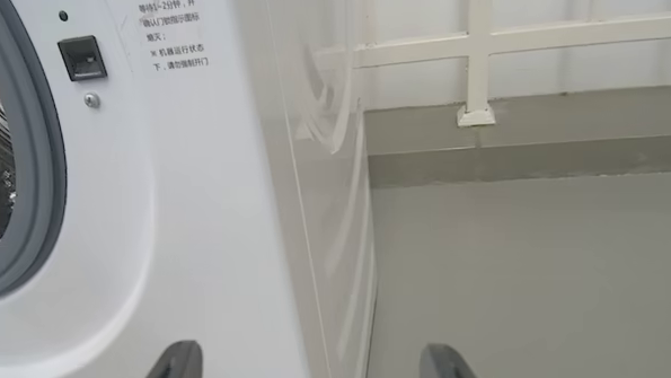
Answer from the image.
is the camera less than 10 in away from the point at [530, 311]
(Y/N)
N
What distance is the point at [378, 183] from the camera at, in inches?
43.3 in
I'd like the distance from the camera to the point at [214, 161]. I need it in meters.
0.307 m
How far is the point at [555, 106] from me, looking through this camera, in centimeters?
117.8 cm
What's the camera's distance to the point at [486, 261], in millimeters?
855 mm
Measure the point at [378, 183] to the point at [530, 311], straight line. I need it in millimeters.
431 mm
